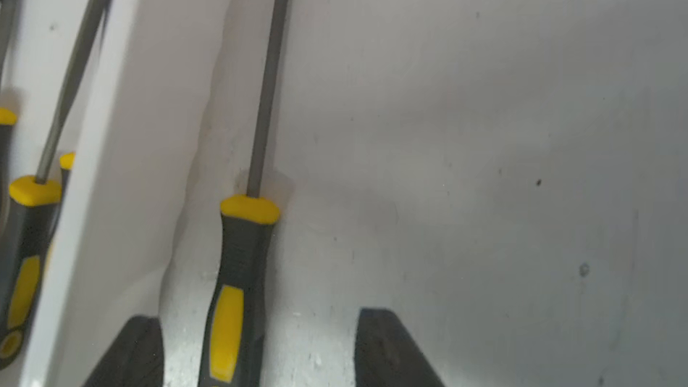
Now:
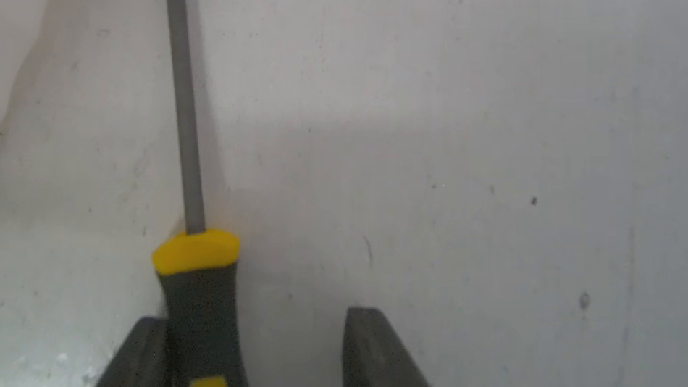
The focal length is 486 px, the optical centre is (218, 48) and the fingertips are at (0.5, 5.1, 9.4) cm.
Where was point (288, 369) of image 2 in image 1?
[331, 290]
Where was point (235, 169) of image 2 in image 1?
[297, 145]
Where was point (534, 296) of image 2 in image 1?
[535, 260]
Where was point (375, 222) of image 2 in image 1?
[399, 190]
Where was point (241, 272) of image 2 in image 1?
[289, 220]
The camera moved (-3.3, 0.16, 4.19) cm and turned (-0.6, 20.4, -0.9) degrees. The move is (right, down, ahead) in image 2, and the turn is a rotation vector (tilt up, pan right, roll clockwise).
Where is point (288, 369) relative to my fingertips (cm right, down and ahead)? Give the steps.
Same point in image 1: (331, 290)
Lens distortion: small
With the camera's turn undone = (331, 290) rotated by (0.6, -20.4, 0.9) degrees = (152, 280)
Shift in x = 152 - 288 = -136 px
Pixels from centre = 152 - 218 = -66 px
Depth = (focal length * move right - pixels from centre * move ahead) / shift = (486 * (-3.3) - (-66) * 4.19) / (-136) = (-1603.8 - (-276.54)) / (-136) = -1327.26 / (-136) = 9.8 cm
Right of the camera ~ 1.4 cm
Down from the camera ~ 6.1 cm
Offset = (right, down, depth) - fingertips = (1.4, 6.1, 9.8) - (0.5, 5.1, 9.4) = (0.9, 1.0, 0.4) cm
Between the fingers? yes
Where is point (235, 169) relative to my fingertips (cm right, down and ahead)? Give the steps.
Same point in image 1: (297, 145)
Lens distortion: small
With the camera's turn undone = (297, 145) rotated by (0.6, -20.4, 0.9) degrees = (121, 140)
Shift in x = 121 - 235 = -114 px
Pixels from centre = 121 - 218 = -97 px
Depth = (focal length * move right - pixels from centre * move ahead) / shift = (486 * (-3.3) - (-97) * 4.19) / (-114) = (-1603.8 - (-406.43)) / (-114) = -1197.37 / (-114) = 10.5 cm
Right of the camera ~ 0.4 cm
Down from the camera ~ 2.4 cm
Offset = (right, down, depth) - fingertips = (0.4, 2.4, 10.5) - (0.5, 5.1, 9.4) = (-0.1, -2.7, 1.1) cm
Between the fingers? no
